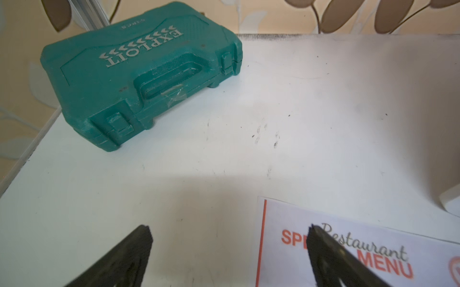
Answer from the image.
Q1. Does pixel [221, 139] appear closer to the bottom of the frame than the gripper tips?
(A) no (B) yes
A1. A

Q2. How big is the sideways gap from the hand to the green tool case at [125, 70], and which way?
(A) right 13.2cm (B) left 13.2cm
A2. B

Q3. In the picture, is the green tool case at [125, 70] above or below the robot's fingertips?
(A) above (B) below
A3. A

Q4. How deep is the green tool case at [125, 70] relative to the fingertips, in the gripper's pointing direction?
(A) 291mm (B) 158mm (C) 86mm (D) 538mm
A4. B

